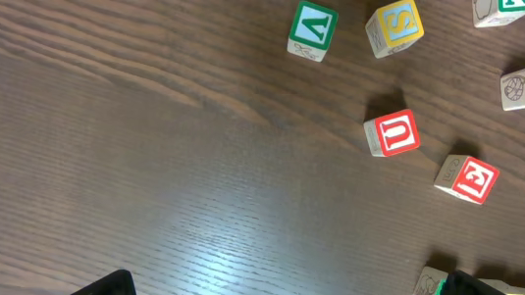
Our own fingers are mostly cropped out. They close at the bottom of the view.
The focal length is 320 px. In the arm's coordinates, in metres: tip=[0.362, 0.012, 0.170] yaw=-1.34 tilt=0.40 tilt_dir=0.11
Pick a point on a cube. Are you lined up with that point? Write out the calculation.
Cube: at (315, 18)
Going straight down, the gripper lands at: (273, 205)
Error right in the image ≈ 0.029 m
Error up in the image ≈ 0.143 m
Image right, in the arm's axes = (cos(yaw), sin(yaw)) = (cos(-1.34), sin(-1.34)) = (0.229, -0.973)
Image up, in the arm's axes = (-sin(yaw), cos(yaw)) = (0.973, 0.229)
Move = error right * image right + error up * image up = 0.029 * (0.229, -0.973) + 0.143 * (0.973, 0.229) = (0.146, 0.005) m
Goal = tip + move = (0.362, 0.012) + (0.146, 0.005) = (0.508, 0.017) m
Length of the move = sqrt(0.146^2 + 0.005^2) = 0.146 m
Lined up (within 0.02 m)? 0.146 >= 0.02, so no
